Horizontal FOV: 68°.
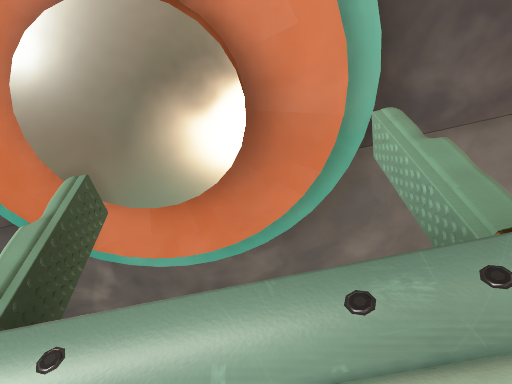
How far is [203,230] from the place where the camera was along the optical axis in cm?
22.6

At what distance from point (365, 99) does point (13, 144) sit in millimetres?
179

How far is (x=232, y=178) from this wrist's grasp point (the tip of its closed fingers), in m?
0.056

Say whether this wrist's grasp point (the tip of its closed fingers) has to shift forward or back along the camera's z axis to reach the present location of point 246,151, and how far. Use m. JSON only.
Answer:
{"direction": "forward", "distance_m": 0.047}

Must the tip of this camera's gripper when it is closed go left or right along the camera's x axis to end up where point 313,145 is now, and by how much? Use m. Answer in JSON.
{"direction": "right", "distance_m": 0.039}

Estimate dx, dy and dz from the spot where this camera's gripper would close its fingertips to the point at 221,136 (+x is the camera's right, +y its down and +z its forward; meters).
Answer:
(-0.006, -0.015, 0.024)

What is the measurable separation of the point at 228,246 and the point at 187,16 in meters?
0.147

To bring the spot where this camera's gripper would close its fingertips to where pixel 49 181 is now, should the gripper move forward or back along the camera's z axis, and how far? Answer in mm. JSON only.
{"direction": "forward", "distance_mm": 49}

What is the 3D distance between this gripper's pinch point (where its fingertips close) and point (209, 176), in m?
0.038

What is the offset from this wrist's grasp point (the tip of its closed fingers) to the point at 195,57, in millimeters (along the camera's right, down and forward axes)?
(-15, -44, 3)

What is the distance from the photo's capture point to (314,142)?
0.654 ft

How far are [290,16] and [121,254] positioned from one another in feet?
0.540

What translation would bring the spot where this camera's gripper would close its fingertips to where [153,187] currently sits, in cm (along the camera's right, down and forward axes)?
(-4.1, 0.9, 3.6)

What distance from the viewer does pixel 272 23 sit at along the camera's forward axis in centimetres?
16.6

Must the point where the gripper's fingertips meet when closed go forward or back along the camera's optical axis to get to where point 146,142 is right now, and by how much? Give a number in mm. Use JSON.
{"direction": "forward", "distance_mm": 21}

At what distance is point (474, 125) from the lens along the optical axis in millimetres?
249

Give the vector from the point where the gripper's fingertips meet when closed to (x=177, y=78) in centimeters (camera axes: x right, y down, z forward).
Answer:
(-2.3, -3.6, 0.6)

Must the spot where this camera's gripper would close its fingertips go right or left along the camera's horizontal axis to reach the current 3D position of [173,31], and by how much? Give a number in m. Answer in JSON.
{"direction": "left", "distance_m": 0.023}

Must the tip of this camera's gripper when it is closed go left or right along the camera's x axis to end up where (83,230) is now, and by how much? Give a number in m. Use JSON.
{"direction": "left", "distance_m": 0.052}

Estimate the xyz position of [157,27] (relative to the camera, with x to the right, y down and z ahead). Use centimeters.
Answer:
(-3.8, -6.4, 14.8)
